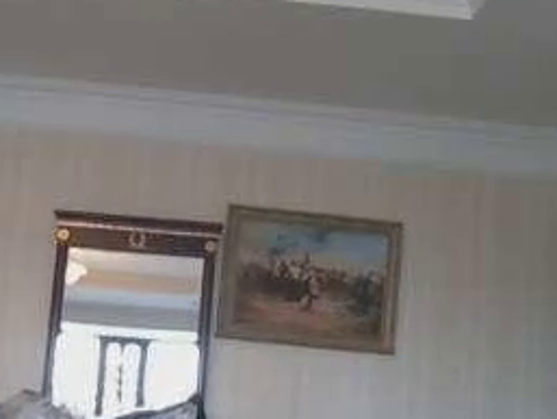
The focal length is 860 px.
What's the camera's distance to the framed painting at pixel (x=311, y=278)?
3.94 metres
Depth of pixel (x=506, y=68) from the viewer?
3.66 metres
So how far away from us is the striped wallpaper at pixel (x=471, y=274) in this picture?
4.06 metres
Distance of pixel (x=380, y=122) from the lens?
4.18 metres
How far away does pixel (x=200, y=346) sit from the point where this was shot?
3.75 metres
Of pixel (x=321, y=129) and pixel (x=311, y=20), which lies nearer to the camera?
Pixel (x=311, y=20)
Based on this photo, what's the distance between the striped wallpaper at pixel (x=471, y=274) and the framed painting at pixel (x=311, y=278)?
0.76 metres
